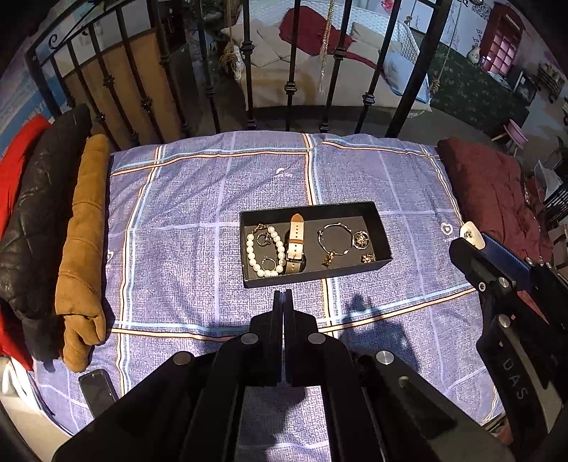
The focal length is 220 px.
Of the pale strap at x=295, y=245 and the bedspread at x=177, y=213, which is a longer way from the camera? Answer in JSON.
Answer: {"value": "bedspread"}
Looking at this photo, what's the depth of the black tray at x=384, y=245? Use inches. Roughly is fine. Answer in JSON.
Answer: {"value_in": 11}
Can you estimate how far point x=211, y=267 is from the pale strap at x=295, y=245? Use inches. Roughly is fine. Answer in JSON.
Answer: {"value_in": 5}
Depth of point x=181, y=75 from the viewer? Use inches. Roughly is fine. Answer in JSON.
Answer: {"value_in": 30}
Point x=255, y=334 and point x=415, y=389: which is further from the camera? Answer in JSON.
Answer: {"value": "point x=255, y=334"}
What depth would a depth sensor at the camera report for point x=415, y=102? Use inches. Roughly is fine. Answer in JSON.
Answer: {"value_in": 33}
